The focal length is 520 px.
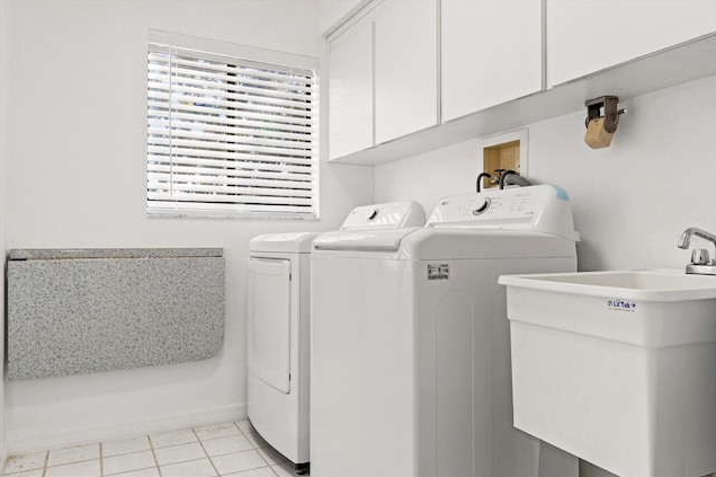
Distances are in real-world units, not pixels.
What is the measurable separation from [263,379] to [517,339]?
1.41 metres

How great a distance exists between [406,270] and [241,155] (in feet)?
5.71

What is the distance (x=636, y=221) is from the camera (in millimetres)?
1685

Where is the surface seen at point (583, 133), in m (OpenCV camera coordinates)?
(0.81, -0.38, 1.87)

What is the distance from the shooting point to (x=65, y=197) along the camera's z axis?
246 centimetres

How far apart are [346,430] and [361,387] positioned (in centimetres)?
20

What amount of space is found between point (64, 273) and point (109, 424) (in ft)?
2.53

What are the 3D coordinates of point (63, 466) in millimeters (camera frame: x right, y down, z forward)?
(-1266, 978, 2249)

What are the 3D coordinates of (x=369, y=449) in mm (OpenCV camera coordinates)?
(36, 645, 1602)

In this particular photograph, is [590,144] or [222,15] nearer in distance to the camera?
[590,144]

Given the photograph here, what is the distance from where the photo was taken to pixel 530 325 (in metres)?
1.33

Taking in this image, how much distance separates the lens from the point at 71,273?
2407 millimetres

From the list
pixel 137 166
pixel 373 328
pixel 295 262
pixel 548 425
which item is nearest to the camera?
pixel 548 425

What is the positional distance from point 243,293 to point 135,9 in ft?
5.08

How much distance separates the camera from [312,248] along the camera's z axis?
6.42 ft

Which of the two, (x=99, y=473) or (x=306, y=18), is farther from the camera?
(x=306, y=18)

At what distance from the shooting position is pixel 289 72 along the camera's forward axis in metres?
3.03

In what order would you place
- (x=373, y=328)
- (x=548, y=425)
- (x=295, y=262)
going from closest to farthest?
(x=548, y=425), (x=373, y=328), (x=295, y=262)

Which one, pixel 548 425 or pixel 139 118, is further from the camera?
pixel 139 118

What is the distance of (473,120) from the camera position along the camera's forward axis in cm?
203

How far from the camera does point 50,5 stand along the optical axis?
8.01ft

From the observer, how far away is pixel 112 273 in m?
2.49

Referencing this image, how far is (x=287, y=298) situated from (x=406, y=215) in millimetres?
685
